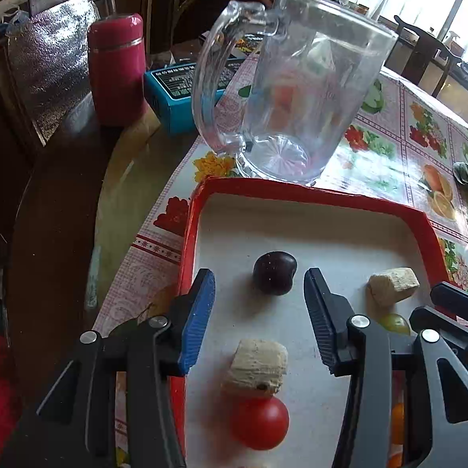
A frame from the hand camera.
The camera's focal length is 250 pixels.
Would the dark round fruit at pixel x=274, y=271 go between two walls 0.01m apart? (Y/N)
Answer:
N
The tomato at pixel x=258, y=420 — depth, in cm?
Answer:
Looks like 8.8cm.
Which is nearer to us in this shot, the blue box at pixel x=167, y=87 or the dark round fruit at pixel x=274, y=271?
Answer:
The dark round fruit is nearer the lens.
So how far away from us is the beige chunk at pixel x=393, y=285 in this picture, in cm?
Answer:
Roughly 14.7cm from the viewpoint.
